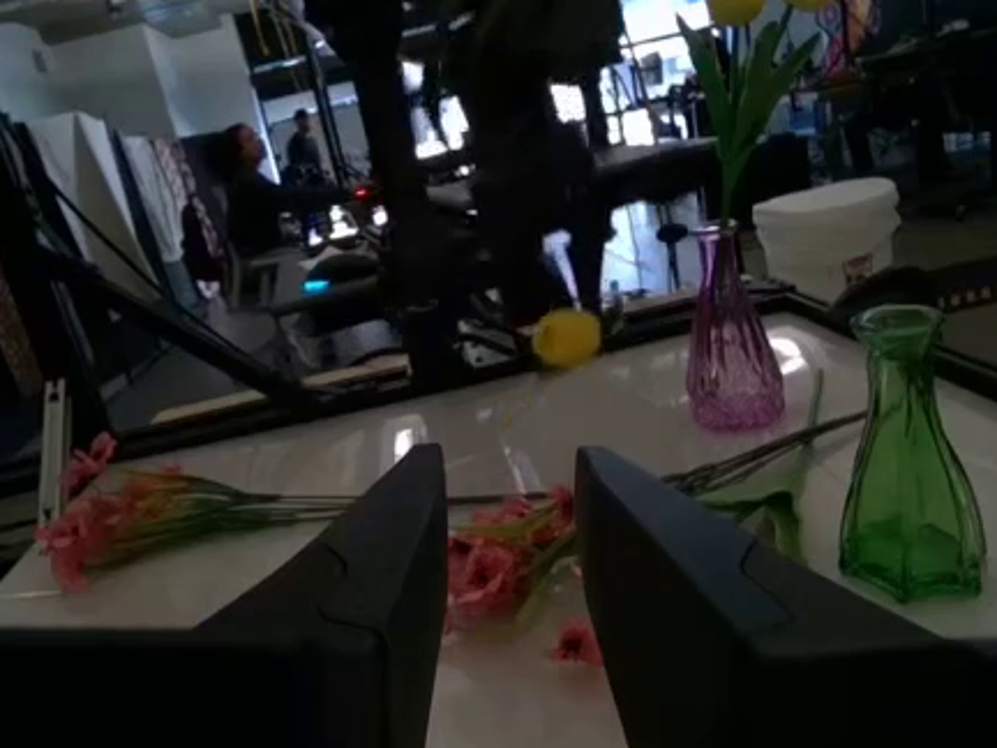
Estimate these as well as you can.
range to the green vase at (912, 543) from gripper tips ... 0.318 meters
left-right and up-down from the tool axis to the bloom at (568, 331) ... right by 0.069 meters; down by 0.098 meters
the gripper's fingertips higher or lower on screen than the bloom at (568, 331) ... lower
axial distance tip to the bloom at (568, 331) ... 0.346 meters
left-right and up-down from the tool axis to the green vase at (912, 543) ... right by 0.205 meters; down by 0.147 meters
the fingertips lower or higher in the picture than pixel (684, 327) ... lower
